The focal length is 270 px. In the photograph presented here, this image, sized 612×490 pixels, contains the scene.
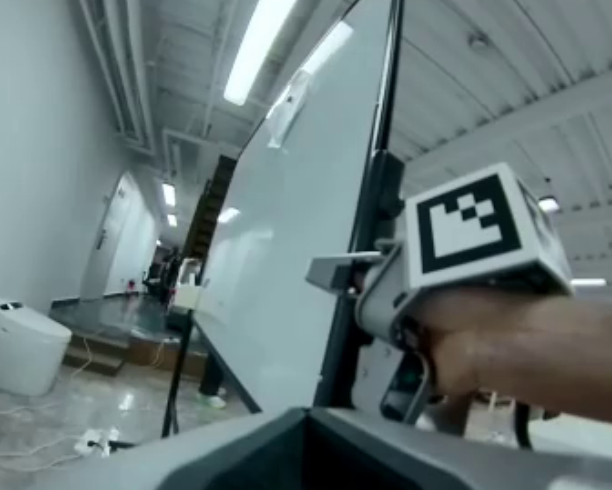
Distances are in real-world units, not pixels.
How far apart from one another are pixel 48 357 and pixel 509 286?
79.56 inches

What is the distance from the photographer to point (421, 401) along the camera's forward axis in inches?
5.52

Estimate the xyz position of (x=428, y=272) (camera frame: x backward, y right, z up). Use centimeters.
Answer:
(-13.9, 6.5, -1.4)

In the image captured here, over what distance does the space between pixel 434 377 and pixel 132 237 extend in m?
5.45

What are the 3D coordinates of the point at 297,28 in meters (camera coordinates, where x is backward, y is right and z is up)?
(-1.645, -0.043, 1.481)

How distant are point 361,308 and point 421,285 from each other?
1.73 inches

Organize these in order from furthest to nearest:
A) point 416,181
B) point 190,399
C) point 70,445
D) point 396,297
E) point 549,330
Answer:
point 416,181
point 190,399
point 70,445
point 396,297
point 549,330

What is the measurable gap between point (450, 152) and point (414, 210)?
266.6cm

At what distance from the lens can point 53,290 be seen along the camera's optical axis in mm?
2146

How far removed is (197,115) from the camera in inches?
111.44

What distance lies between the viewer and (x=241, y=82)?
1.86m

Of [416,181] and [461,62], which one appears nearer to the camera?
[461,62]

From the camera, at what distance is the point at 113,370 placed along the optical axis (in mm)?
1857

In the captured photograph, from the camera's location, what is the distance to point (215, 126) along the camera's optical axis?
299.4 cm

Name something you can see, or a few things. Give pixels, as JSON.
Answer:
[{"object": "whiteboard", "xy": [301, 241]}]

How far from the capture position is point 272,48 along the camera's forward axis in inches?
72.81

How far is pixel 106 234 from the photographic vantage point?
3.37 m

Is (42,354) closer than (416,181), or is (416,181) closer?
(42,354)
